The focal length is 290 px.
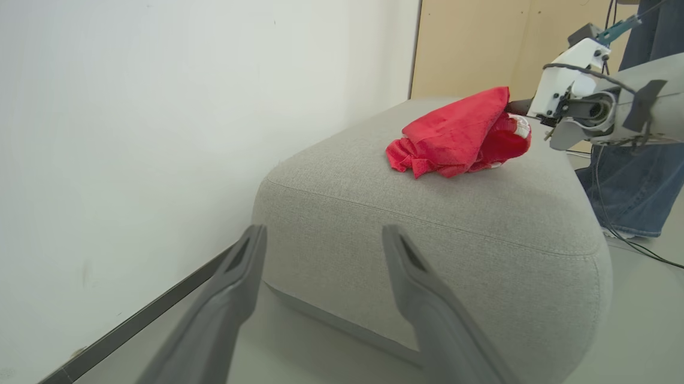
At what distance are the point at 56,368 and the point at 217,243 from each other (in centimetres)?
38.1

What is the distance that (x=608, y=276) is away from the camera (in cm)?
36.0

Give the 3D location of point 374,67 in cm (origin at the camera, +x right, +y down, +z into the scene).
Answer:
(15.2, -59.3, 139.9)

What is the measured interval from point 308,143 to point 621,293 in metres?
0.96

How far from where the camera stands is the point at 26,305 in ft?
1.36

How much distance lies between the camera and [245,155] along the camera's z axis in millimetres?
774

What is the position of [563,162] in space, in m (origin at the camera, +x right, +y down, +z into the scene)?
(0.411, -0.054, 0.549)

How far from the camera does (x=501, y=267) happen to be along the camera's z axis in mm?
365

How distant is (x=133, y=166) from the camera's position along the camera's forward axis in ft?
1.72

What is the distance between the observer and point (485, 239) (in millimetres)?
375

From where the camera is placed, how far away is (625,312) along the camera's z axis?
2.155 ft

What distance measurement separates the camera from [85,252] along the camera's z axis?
0.48 metres

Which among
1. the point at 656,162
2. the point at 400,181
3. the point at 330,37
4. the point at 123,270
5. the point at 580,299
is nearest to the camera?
the point at 580,299

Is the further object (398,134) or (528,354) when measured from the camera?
(398,134)

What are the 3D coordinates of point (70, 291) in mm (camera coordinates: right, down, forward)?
(-469, 173, 469)

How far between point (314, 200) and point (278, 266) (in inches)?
6.20

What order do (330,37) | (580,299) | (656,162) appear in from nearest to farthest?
(580,299) < (656,162) < (330,37)

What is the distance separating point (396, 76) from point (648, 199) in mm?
1266

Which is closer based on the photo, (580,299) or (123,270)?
(580,299)

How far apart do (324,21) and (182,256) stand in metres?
0.84

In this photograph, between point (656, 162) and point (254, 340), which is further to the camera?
point (656, 162)

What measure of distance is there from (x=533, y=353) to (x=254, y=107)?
29.46 inches

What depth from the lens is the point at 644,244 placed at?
890mm
